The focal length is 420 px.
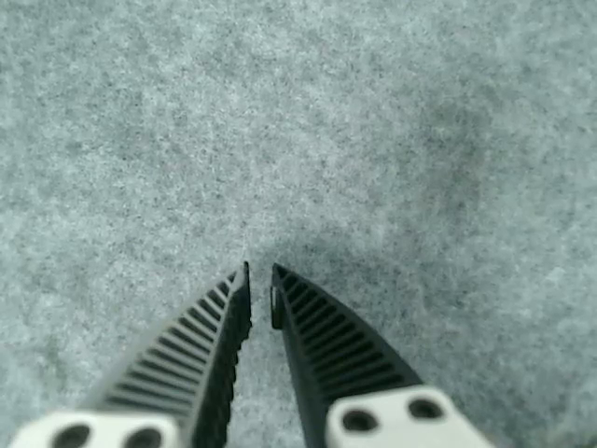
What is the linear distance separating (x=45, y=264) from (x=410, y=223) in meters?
0.124

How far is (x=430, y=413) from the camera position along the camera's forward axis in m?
0.075

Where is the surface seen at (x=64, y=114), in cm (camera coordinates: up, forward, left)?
(3.9, 14.3, 7.9)

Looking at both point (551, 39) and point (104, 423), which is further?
point (551, 39)

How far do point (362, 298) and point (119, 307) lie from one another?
0.081m

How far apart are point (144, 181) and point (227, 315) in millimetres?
63

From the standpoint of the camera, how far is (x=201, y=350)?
0.309 feet

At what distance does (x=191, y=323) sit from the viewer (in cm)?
10.2

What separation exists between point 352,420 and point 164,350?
43 mm

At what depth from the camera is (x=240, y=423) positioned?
0.461ft

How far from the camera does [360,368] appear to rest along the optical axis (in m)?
0.088

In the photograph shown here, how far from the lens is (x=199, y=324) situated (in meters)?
0.102

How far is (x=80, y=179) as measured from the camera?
142 millimetres

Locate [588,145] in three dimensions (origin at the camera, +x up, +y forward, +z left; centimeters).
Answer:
(3.1, 15.5, -10.7)

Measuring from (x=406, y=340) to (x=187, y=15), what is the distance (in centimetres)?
13.6

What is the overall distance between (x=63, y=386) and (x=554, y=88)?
20.0 centimetres

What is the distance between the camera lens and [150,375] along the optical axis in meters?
0.085

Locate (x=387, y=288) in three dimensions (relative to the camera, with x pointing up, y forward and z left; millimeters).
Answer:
(-21, 146, -31)

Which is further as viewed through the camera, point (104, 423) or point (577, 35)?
point (577, 35)

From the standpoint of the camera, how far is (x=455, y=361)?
14.6 centimetres

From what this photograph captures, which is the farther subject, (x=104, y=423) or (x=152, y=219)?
(x=152, y=219)
